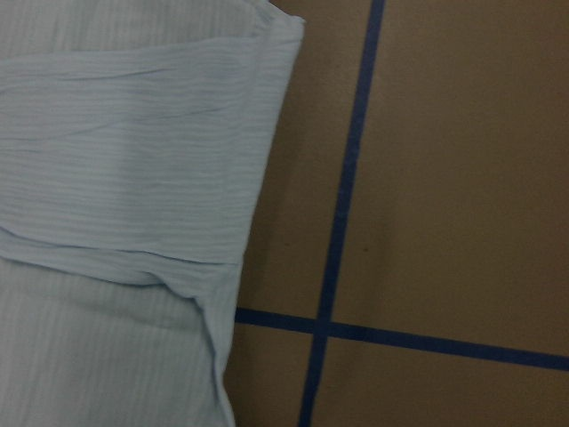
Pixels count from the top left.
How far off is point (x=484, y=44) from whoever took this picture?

11.9 in

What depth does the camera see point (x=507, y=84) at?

11.9 in

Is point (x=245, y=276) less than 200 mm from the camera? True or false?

False

